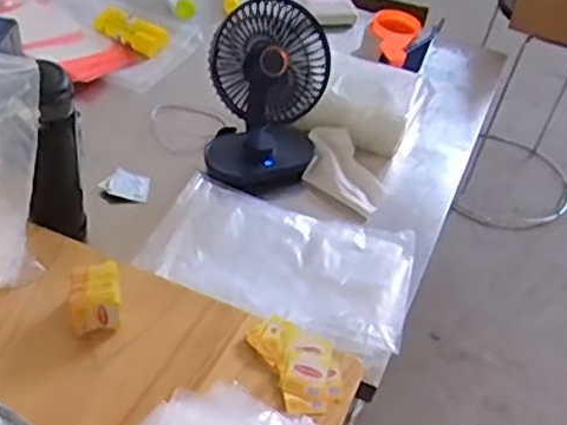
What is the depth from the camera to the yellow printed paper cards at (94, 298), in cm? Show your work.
Opposite edges: (94, 264), (94, 333)
Physical size across the line of sight ≈ 6.9 cm
Apparent size = 333 - 264 = 69 px
Focal length ≈ 710 px
Distance = focal length · physical size / apparent size = 710 · 6.9 / 69 = 71.0 cm
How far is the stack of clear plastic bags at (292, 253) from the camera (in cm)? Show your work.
Opposite edges: (156, 228), (409, 301)
Physical size across the line of sight ≈ 31.4 cm
Apparent size = √((409 - 156)² + (301 - 228)²) = 263 px
Distance = focal length · physical size / apparent size = 710 · 31.4 / 263 = 84.8 cm
